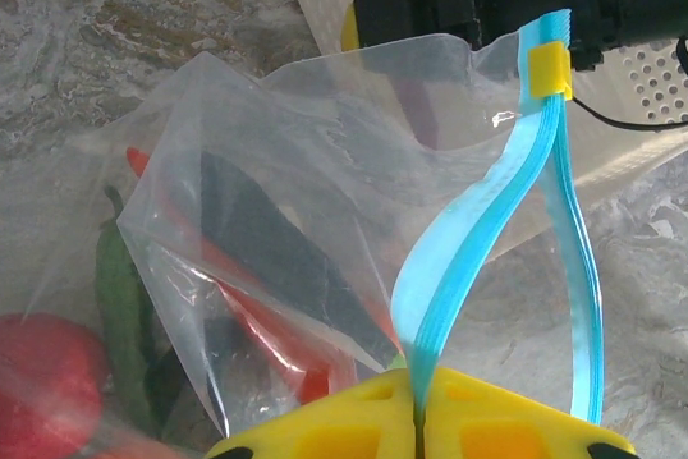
- Would a right-to-left scan of this photo reach the yellow slider at pixel (547, 70) before the red chili at pixel (281, 352)?
= yes
- If a plan requires the red chili at pixel (281, 352) to be left of the gripper in the camera view, is that requirement met?
= yes
- Suppose this photo were printed on window glass so it reads correctly from indoors. Seen from outdoors, is the yellow slider at pixel (547, 70) to the right or left of the dark vegetable at pixel (269, 230)?
= left
- Towing the red chili at pixel (281, 352) and the yellow slider at pixel (547, 70) away from the lens together, is the red chili at pixel (281, 352) the trailing one?
= no
- Would the dark vegetable at pixel (269, 230) take up less of the picture if it were relocated to the yellow slider at pixel (547, 70)'s position?
= no
